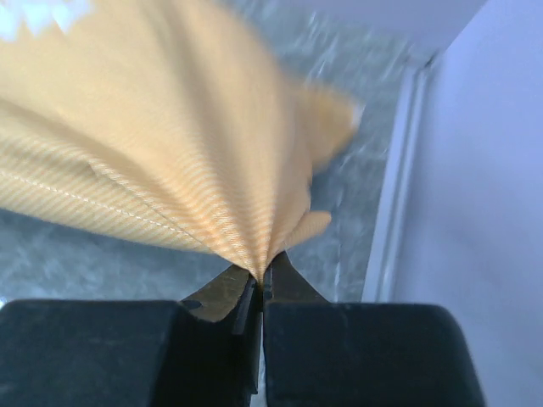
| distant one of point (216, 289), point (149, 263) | point (149, 263) |
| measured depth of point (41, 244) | 44.1 cm |
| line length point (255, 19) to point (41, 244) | 46.3 cm |
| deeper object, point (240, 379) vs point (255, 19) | point (255, 19) |
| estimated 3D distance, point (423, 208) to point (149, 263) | 39.0 cm |
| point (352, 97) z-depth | 52.3 cm |
